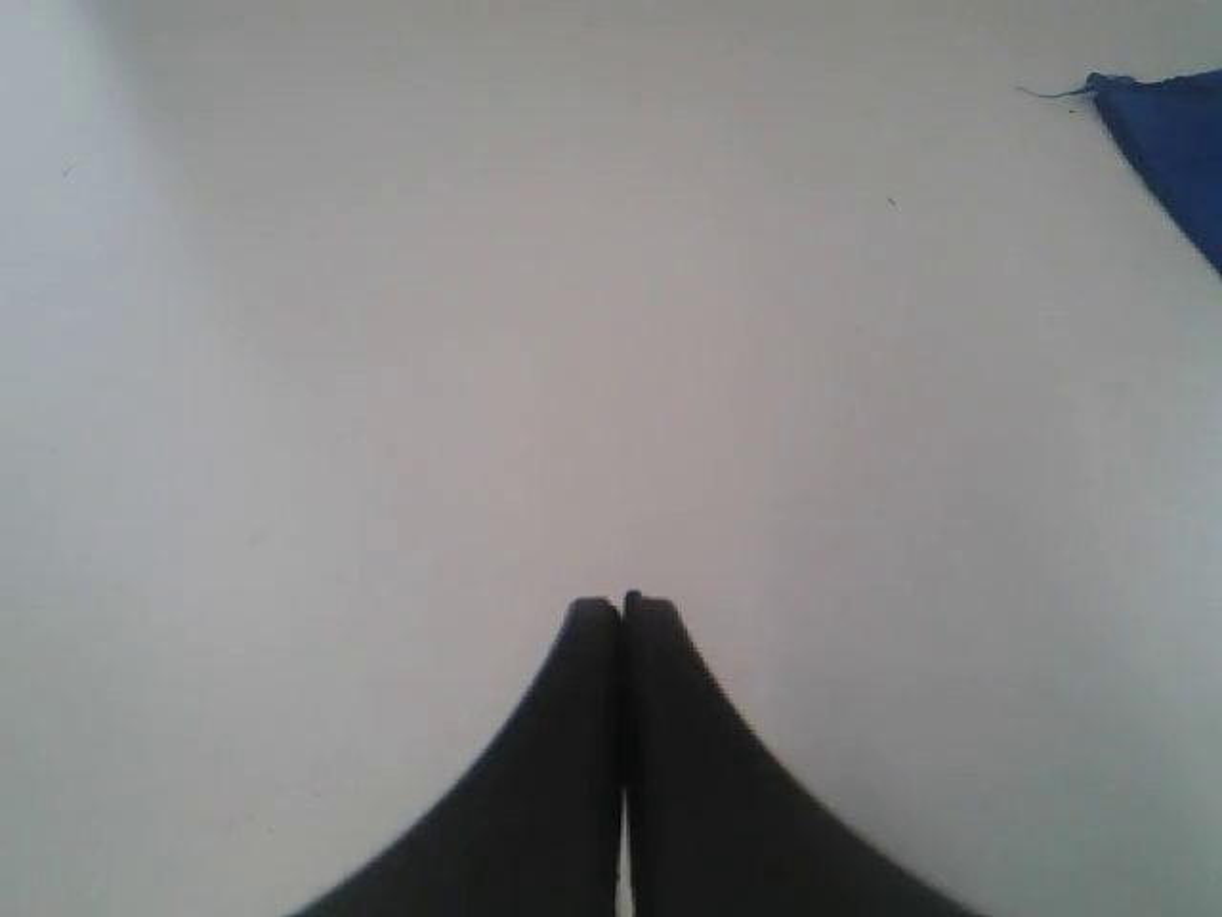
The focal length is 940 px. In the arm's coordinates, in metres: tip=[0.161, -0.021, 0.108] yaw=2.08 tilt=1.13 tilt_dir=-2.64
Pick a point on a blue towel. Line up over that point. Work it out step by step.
Blue towel: pixel (1169, 144)
Where the gripper would land: below the picture
Error right in the picture ~ 0.231 m
Error up in the picture ~ 0.293 m
Picture right, in the arm's axes = (cos(yaw), sin(yaw)) = (cos(2.08), sin(2.08)) = (-0.487, 0.873)
Picture up, in the arm's axes = (-sin(yaw), cos(yaw)) = (-0.873, -0.487)
Move = error right * picture right + error up * picture up = 0.231 * (-0.487, 0.873) + 0.293 * (-0.873, -0.487) = (-0.368, 0.059) m
Target = tip + move = (0.161, -0.021) + (-0.368, 0.059) = (-0.207, 0.038) m
Distance to move = sqrt((-0.368)**2 + 0.059**2) = 0.373 m
Lined up already (within 0.02 m)? 0.373 >= 0.02, so no
